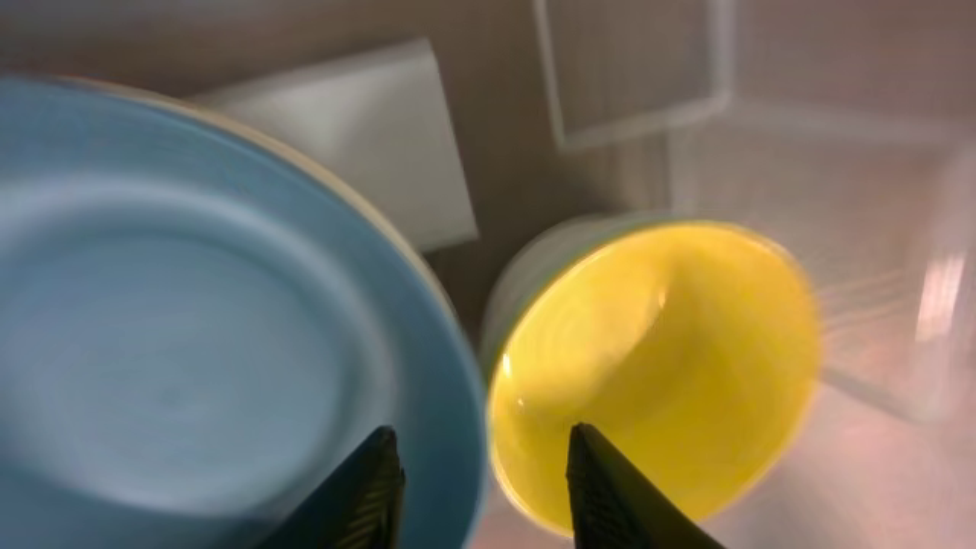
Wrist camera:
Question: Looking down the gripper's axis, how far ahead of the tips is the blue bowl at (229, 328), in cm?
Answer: Around 7.9 cm.

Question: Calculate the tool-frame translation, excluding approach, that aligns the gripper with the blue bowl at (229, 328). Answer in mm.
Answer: Left by 92 mm, down by 22 mm.

